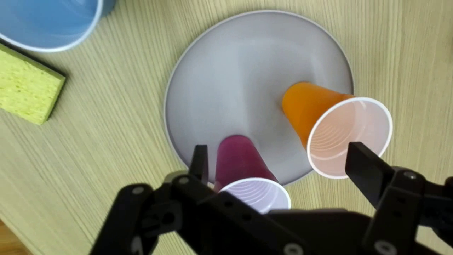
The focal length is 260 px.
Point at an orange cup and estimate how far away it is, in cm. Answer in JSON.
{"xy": [334, 118], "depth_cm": 31.7}
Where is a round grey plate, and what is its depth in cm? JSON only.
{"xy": [266, 50], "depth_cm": 33.0}
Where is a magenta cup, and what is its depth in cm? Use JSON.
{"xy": [246, 179], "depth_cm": 26.5}
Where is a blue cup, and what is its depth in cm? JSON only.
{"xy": [46, 26], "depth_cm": 21.2}
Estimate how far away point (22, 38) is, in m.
0.185
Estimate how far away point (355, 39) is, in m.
0.342
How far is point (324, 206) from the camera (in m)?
0.469
